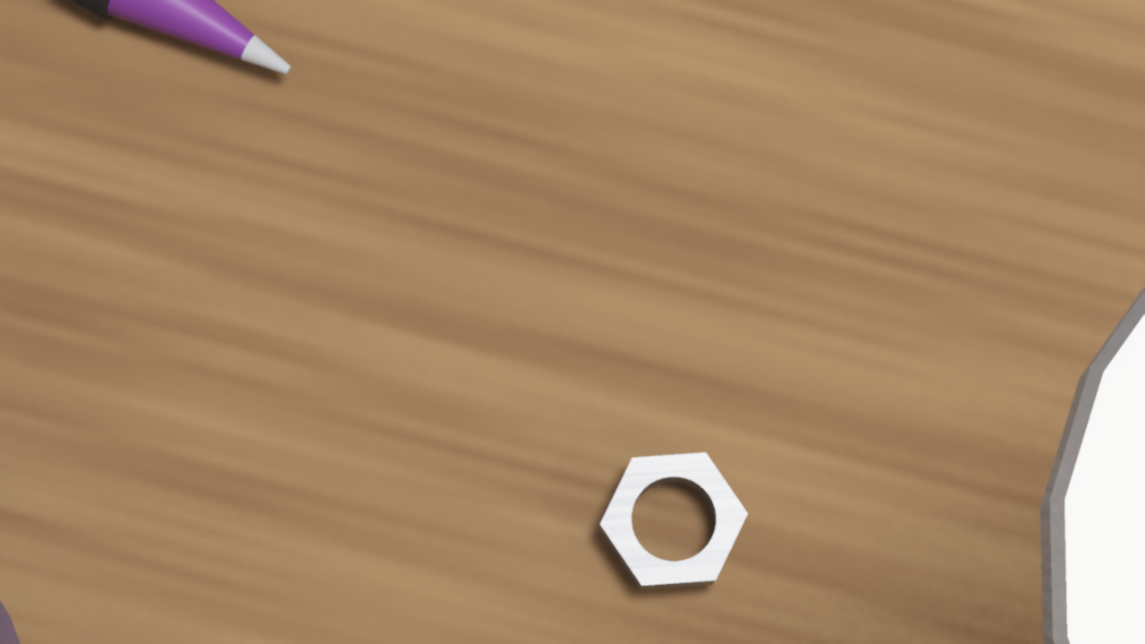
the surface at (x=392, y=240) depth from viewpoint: 60 cm
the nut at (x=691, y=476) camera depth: 59 cm
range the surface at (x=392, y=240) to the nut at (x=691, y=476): 6 cm
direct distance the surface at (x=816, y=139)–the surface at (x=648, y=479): 6 cm
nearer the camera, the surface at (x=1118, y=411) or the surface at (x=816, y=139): the surface at (x=1118, y=411)
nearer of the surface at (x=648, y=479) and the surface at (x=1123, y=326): the surface at (x=1123, y=326)
